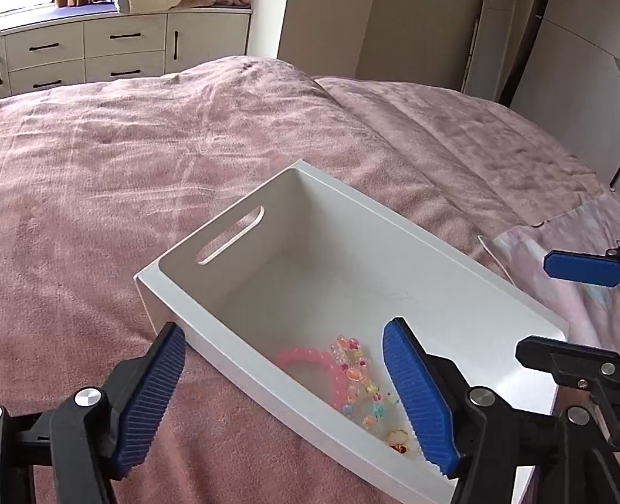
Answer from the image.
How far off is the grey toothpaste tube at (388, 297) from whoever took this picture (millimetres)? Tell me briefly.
I don't see a grey toothpaste tube.

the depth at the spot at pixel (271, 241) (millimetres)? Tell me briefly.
The spot at pixel (271, 241) is at a depth of 348 mm.

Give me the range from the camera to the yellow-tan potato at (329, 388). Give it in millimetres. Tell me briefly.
I don't see the yellow-tan potato anywhere in the frame.

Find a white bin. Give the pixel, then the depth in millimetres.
(183, 300), 212 mm

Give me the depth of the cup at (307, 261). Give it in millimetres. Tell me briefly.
I can't tell, because I don't see any cup.

